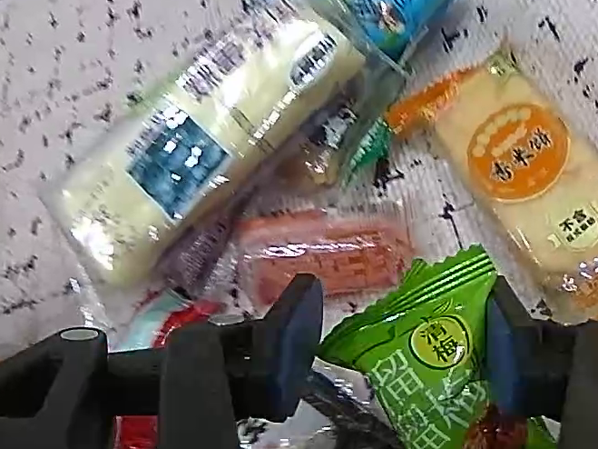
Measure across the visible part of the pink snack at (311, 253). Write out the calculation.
Physical size ≈ 5.5 cm
Edges: (239, 264), (412, 240)
Size in pixels = sqrt((412 - 239)^2 + (264 - 240)^2) = 175 px
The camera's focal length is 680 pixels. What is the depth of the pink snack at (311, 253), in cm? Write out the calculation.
Depth = focal length * physical size / size in pixels = 680 * 5.5 / 175 = 21.4 cm
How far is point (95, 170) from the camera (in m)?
0.214
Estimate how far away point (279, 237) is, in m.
0.203
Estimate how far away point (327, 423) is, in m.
0.163
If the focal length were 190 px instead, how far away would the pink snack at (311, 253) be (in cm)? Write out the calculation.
Depth = focal length * physical size / size in pixels = 190 * 5.5 / 175 = 6.0 cm
